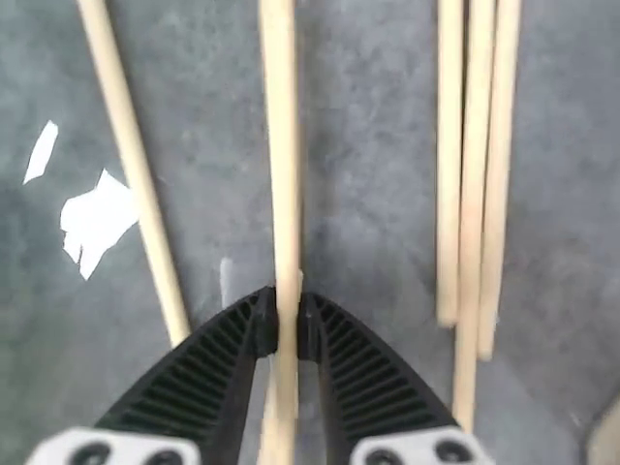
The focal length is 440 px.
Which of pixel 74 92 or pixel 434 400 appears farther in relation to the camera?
pixel 74 92

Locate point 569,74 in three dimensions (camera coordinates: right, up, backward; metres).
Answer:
(0.067, 0.043, -0.118)

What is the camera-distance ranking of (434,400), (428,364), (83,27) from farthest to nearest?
1. (428,364)
2. (83,27)
3. (434,400)

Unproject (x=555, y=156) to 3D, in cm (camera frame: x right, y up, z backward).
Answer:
(6.5, 2.1, -12.2)

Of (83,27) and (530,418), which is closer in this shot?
(83,27)

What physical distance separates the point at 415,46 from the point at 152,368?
10.1 cm

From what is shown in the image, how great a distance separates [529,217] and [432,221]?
28 millimetres

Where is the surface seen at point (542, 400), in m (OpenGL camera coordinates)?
(0.069, -0.052, -0.136)

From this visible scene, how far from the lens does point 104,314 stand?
0.419 feet

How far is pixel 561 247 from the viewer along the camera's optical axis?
0.127 m

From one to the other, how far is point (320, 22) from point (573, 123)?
7.4 cm

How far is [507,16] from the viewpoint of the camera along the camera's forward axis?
0.110 meters

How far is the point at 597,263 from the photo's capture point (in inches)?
5.03

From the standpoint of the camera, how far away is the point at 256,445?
13.8cm

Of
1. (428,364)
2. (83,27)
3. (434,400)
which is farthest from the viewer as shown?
(428,364)

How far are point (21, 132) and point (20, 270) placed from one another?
1.53 inches

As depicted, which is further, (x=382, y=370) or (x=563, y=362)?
(x=563, y=362)

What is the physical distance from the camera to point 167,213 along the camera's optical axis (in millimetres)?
123

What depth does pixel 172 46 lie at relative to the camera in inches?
4.50

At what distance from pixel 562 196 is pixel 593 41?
42mm

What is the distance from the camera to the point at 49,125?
4.62 inches

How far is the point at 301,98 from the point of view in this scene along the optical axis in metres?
0.118

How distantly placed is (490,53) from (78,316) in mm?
134
